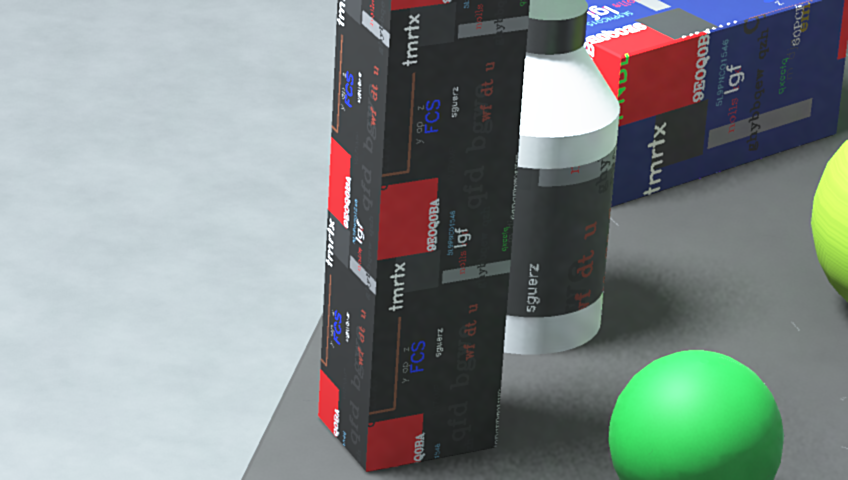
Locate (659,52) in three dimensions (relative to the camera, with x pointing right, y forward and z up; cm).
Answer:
(9.1, 126.2, 7.2)

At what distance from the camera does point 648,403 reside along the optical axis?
104.3 centimetres

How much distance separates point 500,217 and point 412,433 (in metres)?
0.08

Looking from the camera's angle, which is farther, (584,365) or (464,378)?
(584,365)

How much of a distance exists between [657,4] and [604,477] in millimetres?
270

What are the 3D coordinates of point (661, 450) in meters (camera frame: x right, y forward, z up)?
(0.075, 1.037, -0.067)

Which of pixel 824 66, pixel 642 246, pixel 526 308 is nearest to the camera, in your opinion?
pixel 526 308

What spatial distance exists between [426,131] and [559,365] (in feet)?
0.51

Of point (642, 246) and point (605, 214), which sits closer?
point (605, 214)

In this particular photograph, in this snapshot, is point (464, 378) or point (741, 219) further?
point (741, 219)

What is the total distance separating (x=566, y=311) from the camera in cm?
116.3

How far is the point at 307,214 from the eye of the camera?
2.90 metres

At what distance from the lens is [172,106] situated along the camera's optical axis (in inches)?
121.69

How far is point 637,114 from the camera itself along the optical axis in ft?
4.16

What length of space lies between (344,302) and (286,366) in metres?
1.57

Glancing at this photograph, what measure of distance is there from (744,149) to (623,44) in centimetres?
8.8

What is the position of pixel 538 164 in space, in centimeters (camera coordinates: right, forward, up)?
(4.0, 113.3, 2.6)

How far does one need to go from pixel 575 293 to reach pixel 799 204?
16.3 centimetres

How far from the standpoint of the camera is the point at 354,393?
108.4cm

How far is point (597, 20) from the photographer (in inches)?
50.36

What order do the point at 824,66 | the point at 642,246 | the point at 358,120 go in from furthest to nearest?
the point at 824,66
the point at 642,246
the point at 358,120

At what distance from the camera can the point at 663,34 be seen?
127.0 cm

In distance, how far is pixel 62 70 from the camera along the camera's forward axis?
3.15 meters
